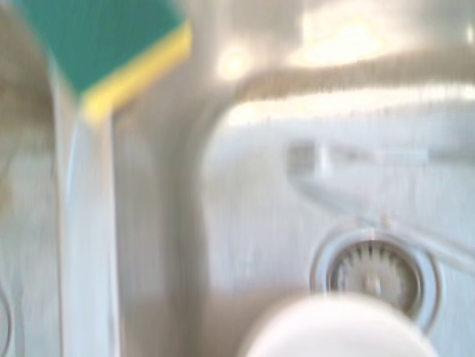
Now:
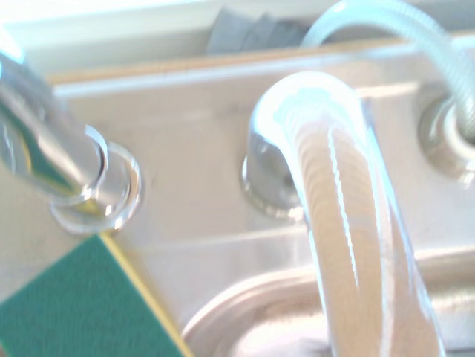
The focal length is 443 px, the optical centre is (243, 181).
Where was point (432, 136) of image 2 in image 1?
out of view
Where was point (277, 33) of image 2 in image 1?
out of view
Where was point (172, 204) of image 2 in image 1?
out of view
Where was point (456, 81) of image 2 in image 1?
out of view
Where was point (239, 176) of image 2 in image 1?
out of view
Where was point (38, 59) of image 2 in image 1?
out of view
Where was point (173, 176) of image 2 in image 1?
out of view
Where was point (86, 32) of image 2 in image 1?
out of view
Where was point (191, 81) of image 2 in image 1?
out of view
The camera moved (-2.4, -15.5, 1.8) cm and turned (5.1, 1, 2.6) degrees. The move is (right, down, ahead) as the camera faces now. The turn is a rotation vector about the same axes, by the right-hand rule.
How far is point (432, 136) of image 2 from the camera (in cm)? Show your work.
Same point in image 1: out of view, so can't triangulate
Estimated depth ~ 26.4 cm
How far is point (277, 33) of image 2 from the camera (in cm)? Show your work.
Same point in image 1: out of view, so can't triangulate
Estimated depth ~ 40.6 cm
